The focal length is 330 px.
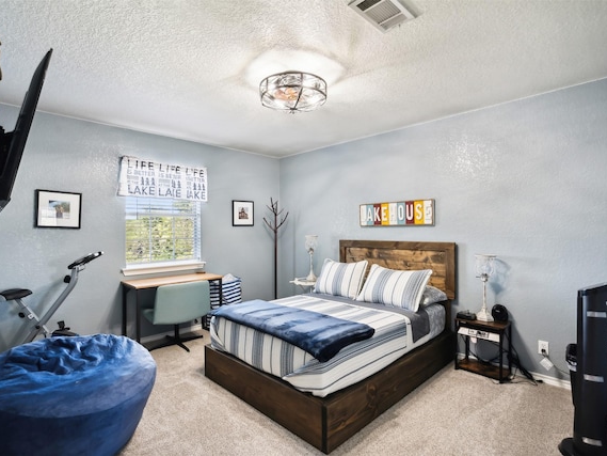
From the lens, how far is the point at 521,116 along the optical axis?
10.3ft

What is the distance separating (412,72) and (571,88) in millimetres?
1464

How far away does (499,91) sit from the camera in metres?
2.97

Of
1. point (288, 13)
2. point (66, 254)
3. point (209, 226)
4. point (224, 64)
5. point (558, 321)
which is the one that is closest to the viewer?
point (288, 13)

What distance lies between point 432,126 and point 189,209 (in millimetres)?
3209

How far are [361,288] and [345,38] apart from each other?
2563 millimetres

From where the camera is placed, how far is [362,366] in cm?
236

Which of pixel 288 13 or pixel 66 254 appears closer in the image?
pixel 288 13

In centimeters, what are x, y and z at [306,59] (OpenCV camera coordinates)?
(2, -119, 236)

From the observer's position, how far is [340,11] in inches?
73.2

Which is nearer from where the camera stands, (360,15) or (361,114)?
(360,15)

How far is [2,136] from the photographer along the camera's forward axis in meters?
1.01

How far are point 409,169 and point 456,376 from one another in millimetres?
2213

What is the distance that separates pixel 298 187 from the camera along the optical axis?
5.25 m

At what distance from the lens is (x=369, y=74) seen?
2603 mm

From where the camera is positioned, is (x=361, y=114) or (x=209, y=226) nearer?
(x=361, y=114)

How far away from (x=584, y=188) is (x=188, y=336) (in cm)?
438

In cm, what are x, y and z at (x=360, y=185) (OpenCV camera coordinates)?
(74, -56, 440)

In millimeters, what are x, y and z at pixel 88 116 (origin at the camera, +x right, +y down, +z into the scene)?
(-2286, -1176, 3485)

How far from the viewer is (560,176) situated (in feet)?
9.63

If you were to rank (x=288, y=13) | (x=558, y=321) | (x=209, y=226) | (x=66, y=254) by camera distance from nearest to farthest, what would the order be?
(x=288, y=13), (x=558, y=321), (x=66, y=254), (x=209, y=226)

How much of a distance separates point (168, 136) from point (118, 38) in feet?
7.21

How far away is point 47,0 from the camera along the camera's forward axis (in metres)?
1.75
